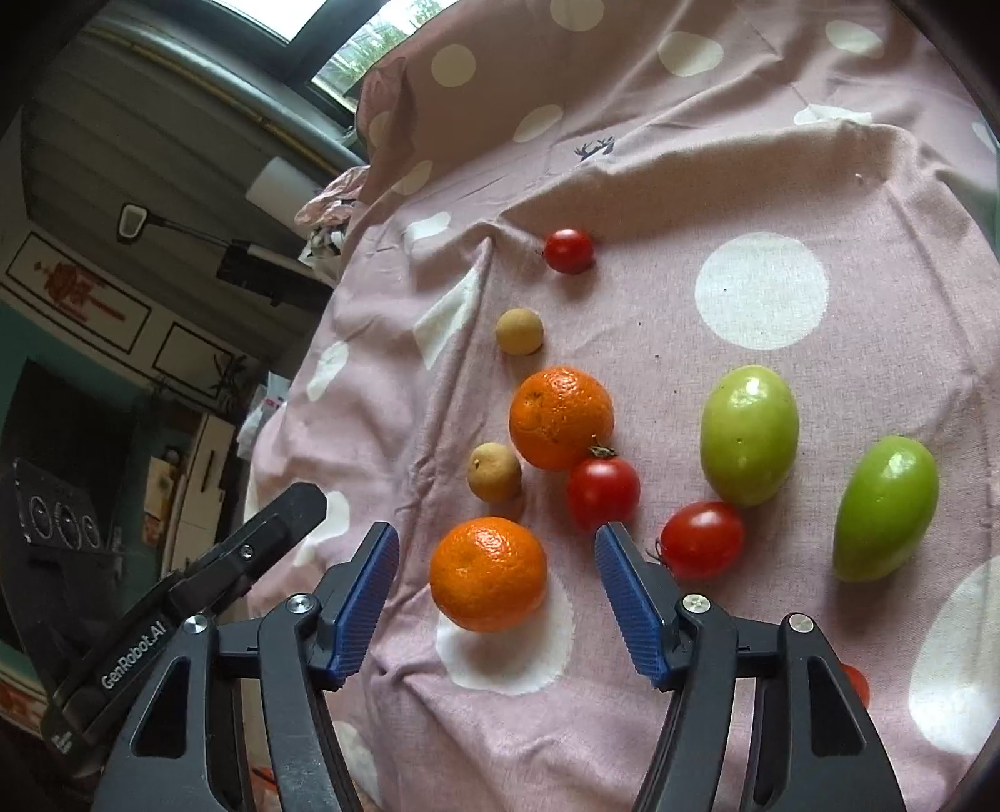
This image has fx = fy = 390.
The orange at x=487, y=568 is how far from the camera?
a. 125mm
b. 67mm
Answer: a
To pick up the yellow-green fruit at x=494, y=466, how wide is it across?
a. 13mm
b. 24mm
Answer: b
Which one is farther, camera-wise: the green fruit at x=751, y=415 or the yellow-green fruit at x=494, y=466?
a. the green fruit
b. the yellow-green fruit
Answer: b
